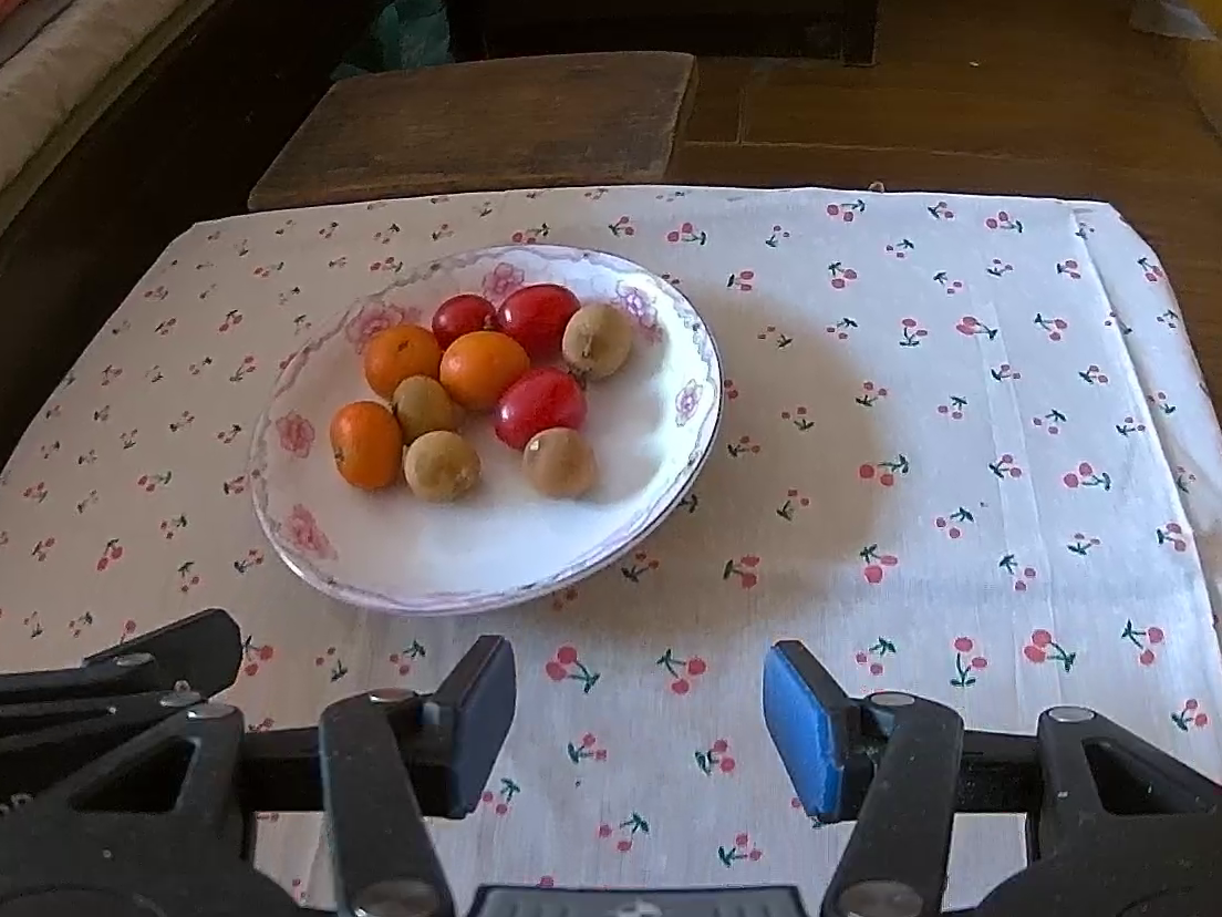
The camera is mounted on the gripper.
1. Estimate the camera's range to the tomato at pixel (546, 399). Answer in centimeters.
The depth is 30.8 centimeters.
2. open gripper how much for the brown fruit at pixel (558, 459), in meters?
0.026 meters, roughly.
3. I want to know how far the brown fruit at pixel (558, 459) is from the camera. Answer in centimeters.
The depth is 29.2 centimeters.
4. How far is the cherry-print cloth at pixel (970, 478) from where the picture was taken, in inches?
Depth: 11.5 inches.
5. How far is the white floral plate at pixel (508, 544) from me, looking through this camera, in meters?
Its depth is about 0.295 meters.
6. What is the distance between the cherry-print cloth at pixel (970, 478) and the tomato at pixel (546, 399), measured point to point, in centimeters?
Close to 16.3 centimeters.
